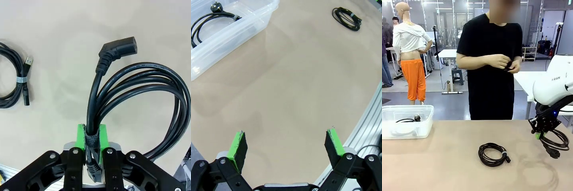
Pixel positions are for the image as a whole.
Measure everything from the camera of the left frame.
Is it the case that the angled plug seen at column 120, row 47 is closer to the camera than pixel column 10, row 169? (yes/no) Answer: yes
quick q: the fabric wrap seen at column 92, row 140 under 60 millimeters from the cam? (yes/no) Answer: no
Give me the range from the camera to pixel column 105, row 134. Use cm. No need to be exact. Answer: ~13 centimeters
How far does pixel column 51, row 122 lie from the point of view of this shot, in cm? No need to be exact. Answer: ~29 centimeters
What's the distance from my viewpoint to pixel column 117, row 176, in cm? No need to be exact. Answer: ~8 centimeters
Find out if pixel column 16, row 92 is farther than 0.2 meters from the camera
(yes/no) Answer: yes
